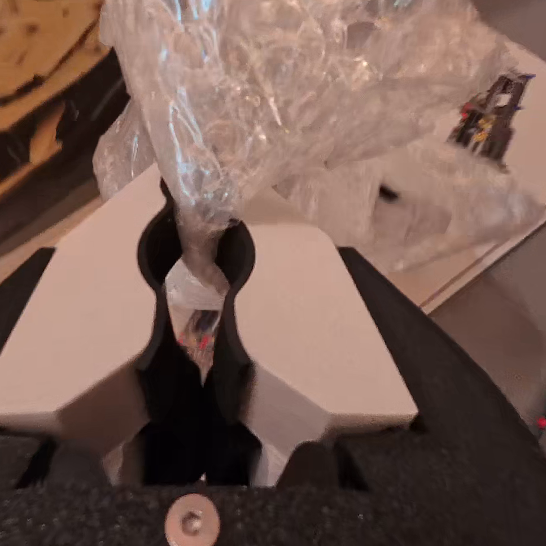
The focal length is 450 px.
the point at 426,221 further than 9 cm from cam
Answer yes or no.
Yes
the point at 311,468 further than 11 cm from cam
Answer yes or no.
No
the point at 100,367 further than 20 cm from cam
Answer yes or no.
No
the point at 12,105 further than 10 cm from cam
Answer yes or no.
Yes
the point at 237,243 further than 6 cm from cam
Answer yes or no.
Yes
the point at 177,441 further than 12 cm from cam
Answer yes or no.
Yes
